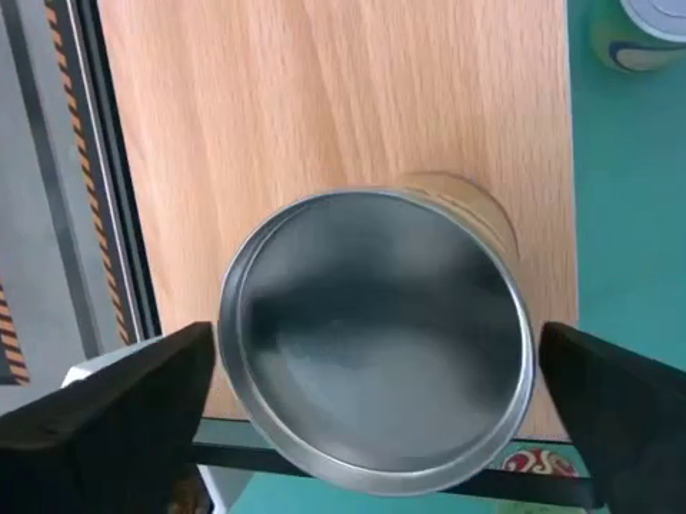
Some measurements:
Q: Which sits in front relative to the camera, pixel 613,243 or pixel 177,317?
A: pixel 177,317
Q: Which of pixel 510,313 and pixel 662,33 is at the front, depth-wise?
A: pixel 510,313
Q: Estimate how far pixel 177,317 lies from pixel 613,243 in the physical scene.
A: around 10.5 inches
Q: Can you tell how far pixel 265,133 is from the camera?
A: around 7.9 inches
